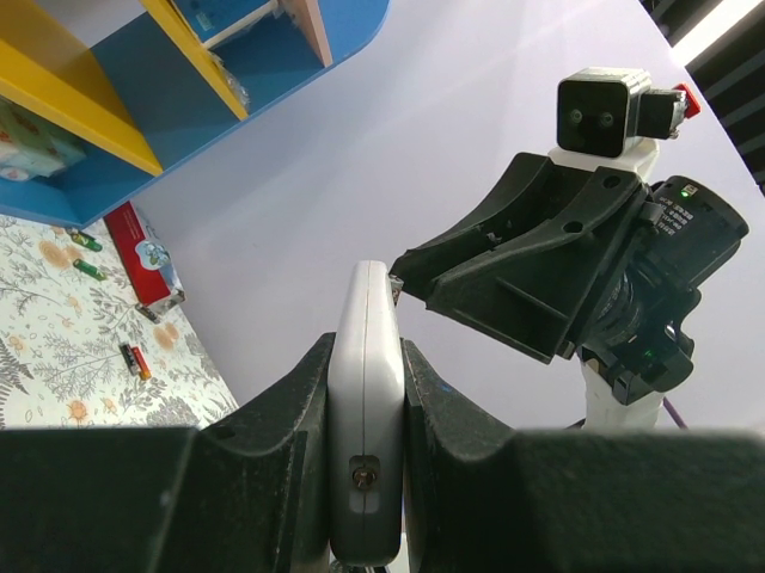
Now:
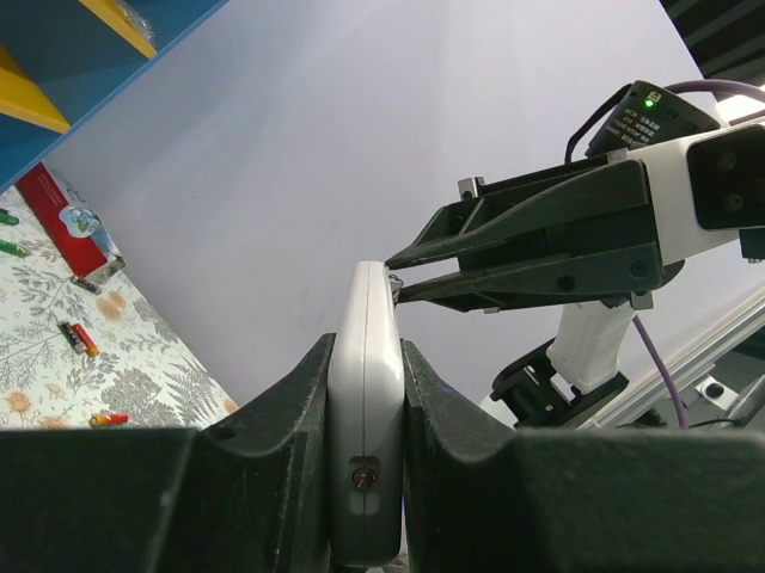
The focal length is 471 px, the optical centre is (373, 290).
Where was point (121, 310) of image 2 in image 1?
[173, 342]
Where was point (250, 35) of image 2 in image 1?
[327, 108]
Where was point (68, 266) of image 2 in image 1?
[135, 294]
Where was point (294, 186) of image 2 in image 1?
[349, 245]
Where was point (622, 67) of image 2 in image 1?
[673, 166]
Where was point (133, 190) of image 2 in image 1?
[201, 233]
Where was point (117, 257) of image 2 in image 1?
[179, 291]
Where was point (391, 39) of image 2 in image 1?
[454, 123]
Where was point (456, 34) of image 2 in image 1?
[514, 123]
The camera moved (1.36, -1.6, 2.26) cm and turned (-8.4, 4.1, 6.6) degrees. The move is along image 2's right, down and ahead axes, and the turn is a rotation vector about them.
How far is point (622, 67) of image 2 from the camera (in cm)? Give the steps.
Match in image 1: (673, 166)
Lens distortion: small
With the camera's turn undone = (673, 166) rotated by (8.4, -4.1, -6.6) degrees = (622, 63)
Shift in y = 63 − 67 = -4 px, too small to triangulate
Estimated depth ≈ 77.0 cm
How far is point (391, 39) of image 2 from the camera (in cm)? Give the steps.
Match in image 1: (454, 123)
Lens distortion: small
With the camera's turn undone = (454, 123) rotated by (8.4, -4.1, -6.6) degrees = (399, 35)
Shift in x = 399 − 391 = 8 px, too small to triangulate
Estimated depth ≈ 75.2 cm
